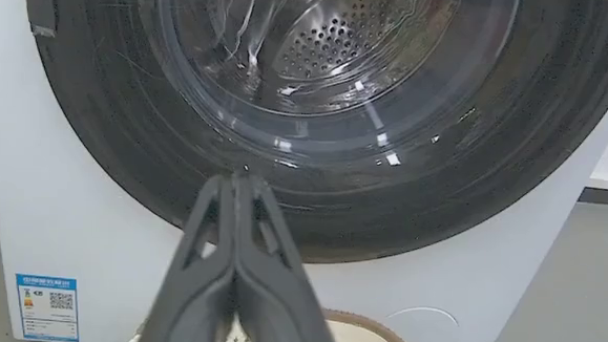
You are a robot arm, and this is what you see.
1. Determine whether the surface at (391, 324) or the surface at (385, 171) is closer to the camera. Answer in a sentence.
Between the surface at (391, 324) and the surface at (385, 171), the one that comes first in depth is the surface at (385, 171).
2. Where along the depth axis is the surface at (403, 106), counting from the camera? Give it in centimetres. Answer in a sentence.
The z-distance from the camera to the surface at (403, 106) is 54.1 cm.
3. The surface at (466, 14) — depth? Give it in centimetres. Answer in a sentence.
Relative to the camera, the surface at (466, 14) sits at a depth of 49.9 cm.
4. Seen from the camera, which is farther off, the surface at (602, 87) or the surface at (364, 285)? Answer in a sentence.
When the surface at (602, 87) and the surface at (364, 285) are compared by camera distance, the farther is the surface at (364, 285).
